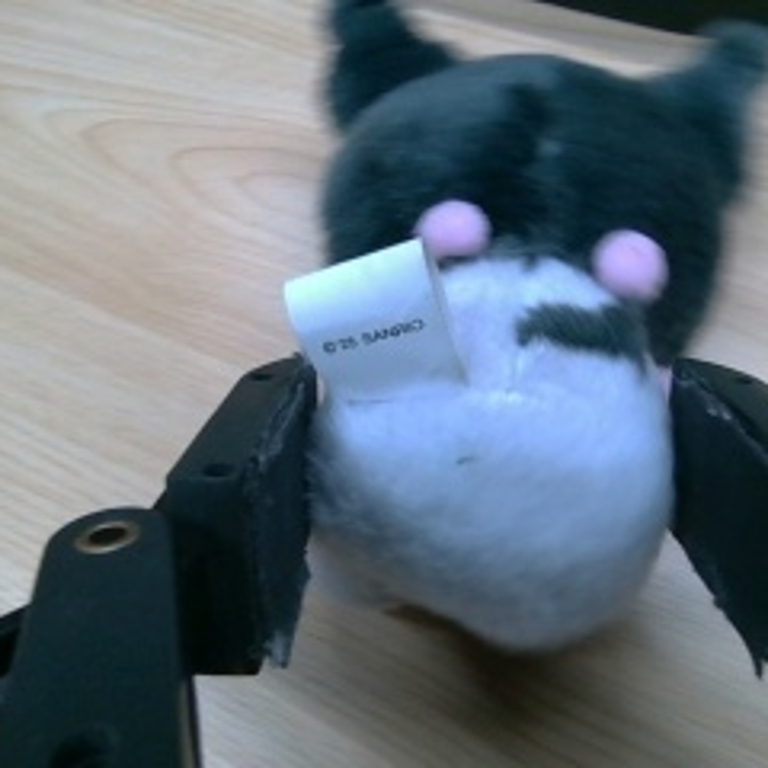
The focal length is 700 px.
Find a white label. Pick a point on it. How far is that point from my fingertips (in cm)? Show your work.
Where the fingertips would meet: at (489, 424), depth ≈ 11.2 cm
White label: at (363, 353), depth ≈ 8.1 cm
Ahead = object depth - fingertip depth = 8.1 - 11.2 = -3.1 cm
Right of the fingertips ≈ -1.7 cm
Down from the fingertips ≈ -1.0 cm
Straight-line distance = sqrt(ahead^2 + right^2 + down^2) = sqrt((-3.1)^2 + (-1.7)^2 + (-1.0)^2) = 3.7 cm
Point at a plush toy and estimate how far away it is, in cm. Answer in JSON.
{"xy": [555, 168], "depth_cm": 10.9}
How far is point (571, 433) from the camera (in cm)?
8.0
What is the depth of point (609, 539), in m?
0.080
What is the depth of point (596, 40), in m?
0.190
